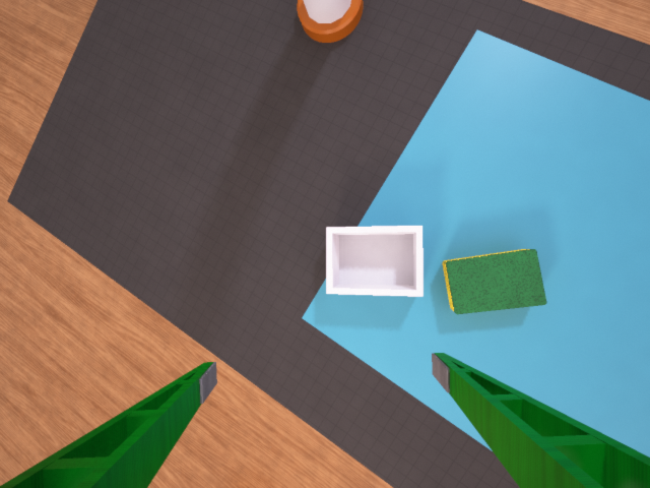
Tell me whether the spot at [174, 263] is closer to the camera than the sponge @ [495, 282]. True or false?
False

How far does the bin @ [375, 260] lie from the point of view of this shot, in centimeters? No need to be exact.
41 cm

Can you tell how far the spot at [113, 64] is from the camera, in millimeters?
511 mm

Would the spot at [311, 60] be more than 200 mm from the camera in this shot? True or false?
True

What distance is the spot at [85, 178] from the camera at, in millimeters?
518 mm

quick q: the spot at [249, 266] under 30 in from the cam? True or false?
True

